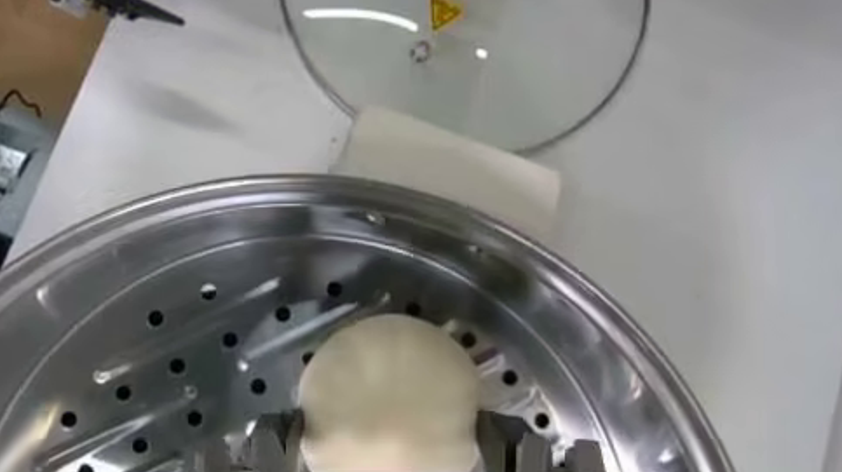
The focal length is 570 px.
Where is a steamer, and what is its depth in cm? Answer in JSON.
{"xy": [616, 366], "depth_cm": 20.1}
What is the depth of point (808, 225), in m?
0.429
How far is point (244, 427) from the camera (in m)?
0.237
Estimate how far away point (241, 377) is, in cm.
24.1
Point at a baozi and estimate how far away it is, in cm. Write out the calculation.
Pixel: (387, 392)
Endpoints: (298, 395), (480, 395)
Size in pixels = 480 - 298 = 182 px
Physical size ≈ 7.3 cm
Depth = focal length * physical size / size in pixels = 570 * 7.3 / 182 = 22.9 cm
